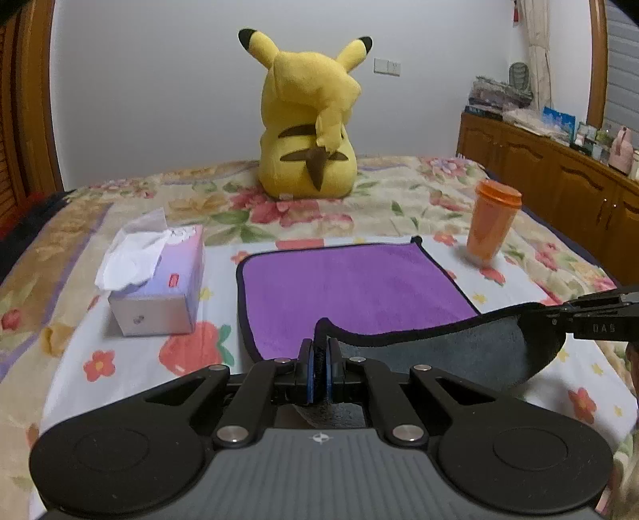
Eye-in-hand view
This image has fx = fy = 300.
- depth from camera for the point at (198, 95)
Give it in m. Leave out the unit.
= 1.25
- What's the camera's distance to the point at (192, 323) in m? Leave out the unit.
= 0.29
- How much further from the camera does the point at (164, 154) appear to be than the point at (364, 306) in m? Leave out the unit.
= 1.03
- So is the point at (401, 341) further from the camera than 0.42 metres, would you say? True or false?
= false
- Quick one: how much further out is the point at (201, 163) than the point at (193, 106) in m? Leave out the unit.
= 0.19
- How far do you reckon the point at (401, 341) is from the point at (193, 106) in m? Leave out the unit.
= 1.60
